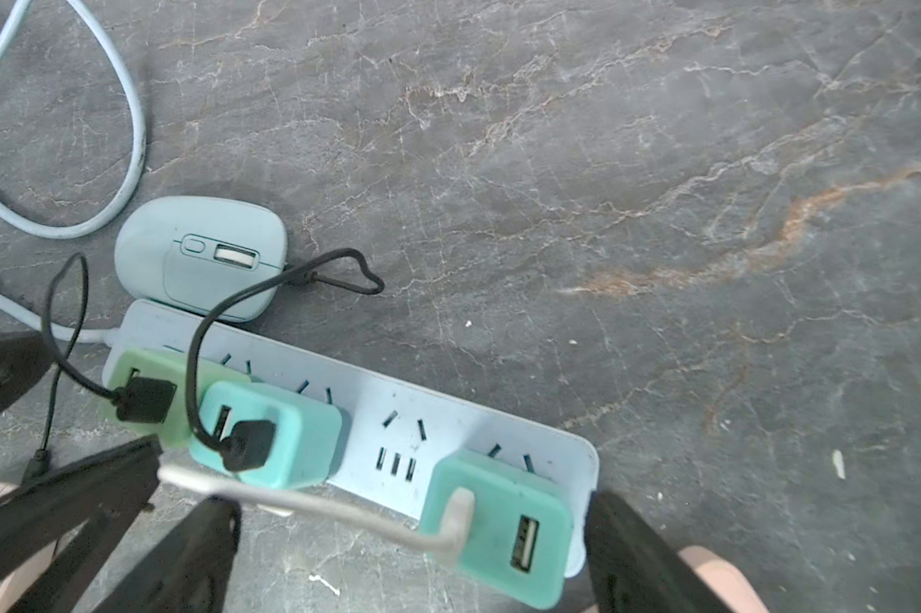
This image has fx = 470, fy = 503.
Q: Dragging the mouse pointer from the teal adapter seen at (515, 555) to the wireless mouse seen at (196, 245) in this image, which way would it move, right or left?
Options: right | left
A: left
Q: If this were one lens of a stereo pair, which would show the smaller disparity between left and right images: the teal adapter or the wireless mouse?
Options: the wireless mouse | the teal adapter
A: the wireless mouse
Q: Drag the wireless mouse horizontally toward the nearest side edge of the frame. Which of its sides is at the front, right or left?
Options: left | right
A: left
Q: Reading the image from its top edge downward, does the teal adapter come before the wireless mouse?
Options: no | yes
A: no
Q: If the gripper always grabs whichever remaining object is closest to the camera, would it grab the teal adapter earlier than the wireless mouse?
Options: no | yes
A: yes
